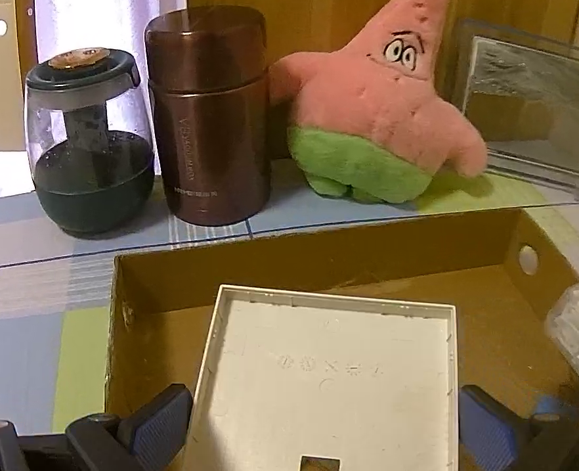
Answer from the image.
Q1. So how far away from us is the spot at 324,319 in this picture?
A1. Roughly 17 cm from the viewpoint.

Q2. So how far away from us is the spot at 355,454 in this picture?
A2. Roughly 14 cm from the viewpoint.

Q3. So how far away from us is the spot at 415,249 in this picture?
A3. Roughly 40 cm from the viewpoint.

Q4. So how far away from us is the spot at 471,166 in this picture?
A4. Roughly 48 cm from the viewpoint.

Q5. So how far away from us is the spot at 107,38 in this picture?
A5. Roughly 121 cm from the viewpoint.

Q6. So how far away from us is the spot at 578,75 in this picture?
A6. Roughly 49 cm from the viewpoint.

